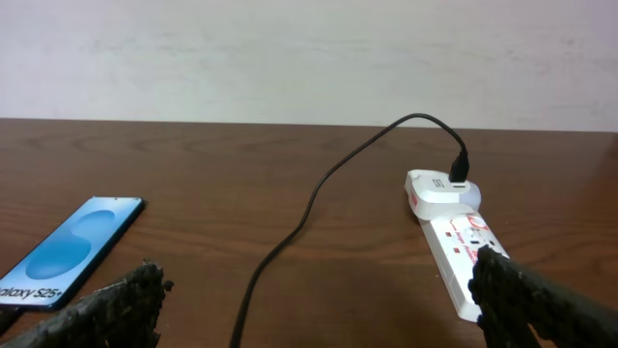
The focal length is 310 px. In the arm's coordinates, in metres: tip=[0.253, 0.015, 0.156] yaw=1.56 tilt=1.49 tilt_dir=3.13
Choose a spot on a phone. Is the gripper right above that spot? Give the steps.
Phone: pixel (42, 283)
Going straight down, the gripper lands: below the image
Offset right in the image ~ -0.238 m
Offset up in the image ~ 0.130 m
Image right, in the arm's axes = (cos(yaw), sin(yaw)) = (cos(1.56), sin(1.56)) = (0.011, 1.000)
Image up, in the arm's axes = (-sin(yaw), cos(yaw)) = (-1.000, 0.011)
Move = offset right * image right + offset up * image up = -0.238 * (0.011, 1.000) + 0.130 * (-1.000, 0.011) = (-0.133, -0.237) m
New position = tip + move = (0.253, 0.015) + (-0.133, -0.237) = (0.120, -0.222) m
Length of the move = sqrt((-0.133)**2 + (-0.237)**2) = 0.272 m
Lined up (within 0.02 m)? 0.272 >= 0.02, so no
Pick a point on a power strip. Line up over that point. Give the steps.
Power strip: pixel (445, 201)
Going straight down, the gripper lands: below the image
Offset right in the image ~ 0.145 m
Offset up in the image ~ 0.203 m
Image right, in the arm's axes = (cos(yaw), sin(yaw)) = (cos(1.56), sin(1.56)) = (0.011, 1.000)
Image up, in the arm's axes = (-sin(yaw), cos(yaw)) = (-1.000, 0.011)
Move = offset right * image right + offset up * image up = 0.145 * (0.011, 1.000) + 0.203 * (-1.000, 0.011) = (-0.201, 0.147) m
New position = tip + move = (0.253, 0.015) + (-0.201, 0.147) = (0.052, 0.162) m
Length of the move = sqrt((-0.201)**2 + 0.147**2) = 0.249 m
Lined up to begin with (within 0.02 m)? 0.249 >= 0.02, so no
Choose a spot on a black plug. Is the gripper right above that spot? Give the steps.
Black plug: pixel (460, 167)
Going straight down, the gripper lands: below the image
Offset right in the image ~ 0.162 m
Offset up in the image ~ 0.225 m
Image right, in the arm's axes = (cos(yaw), sin(yaw)) = (cos(1.56), sin(1.56)) = (0.011, 1.000)
Image up, in the arm's axes = (-sin(yaw), cos(yaw)) = (-1.000, 0.011)
Move = offset right * image right + offset up * image up = 0.162 * (0.011, 1.000) + 0.225 * (-1.000, 0.011) = (-0.223, 0.164) m
New position = tip + move = (0.253, 0.015) + (-0.223, 0.164) = (0.030, 0.179) m
Length of the move = sqrt((-0.223)**2 + 0.164**2) = 0.277 m
Lined up (within 0.02 m)? 0.277 >= 0.02, so no
